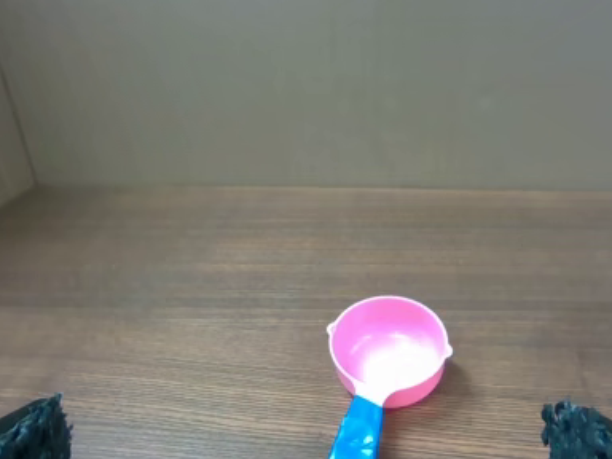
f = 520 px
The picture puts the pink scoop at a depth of 34.9 cm.
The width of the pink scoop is 7.2 cm.
